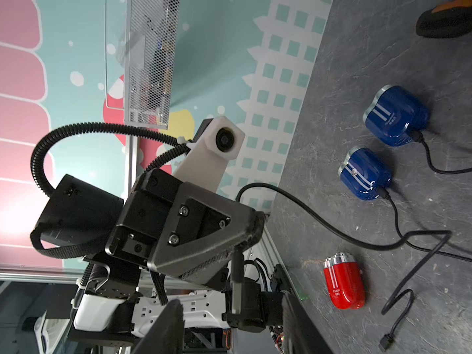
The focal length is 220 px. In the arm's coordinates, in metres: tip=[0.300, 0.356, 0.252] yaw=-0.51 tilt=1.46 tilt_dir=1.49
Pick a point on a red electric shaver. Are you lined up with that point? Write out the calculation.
Red electric shaver: pixel (343, 285)
Where the gripper would land if it went straight down: right of the image
Error right in the image: about -0.167 m
Error up in the image: about 0.078 m
Image right, in the arm's axes = (cos(yaw), sin(yaw)) = (cos(-0.51), sin(-0.51)) = (0.873, -0.488)
Image up, in the arm's axes = (-sin(yaw), cos(yaw)) = (0.488, 0.873)
Move = error right * image right + error up * image up = -0.167 * (0.873, -0.488) + 0.078 * (0.488, 0.873) = (-0.108, 0.150) m
Goal = tip + move = (0.300, 0.356) + (-0.108, 0.150) = (0.192, 0.506) m
Length of the move = sqrt((-0.108)^2 + 0.150^2) = 0.185 m
Lined up (within 0.02 m)? 0.185 >= 0.02, so no
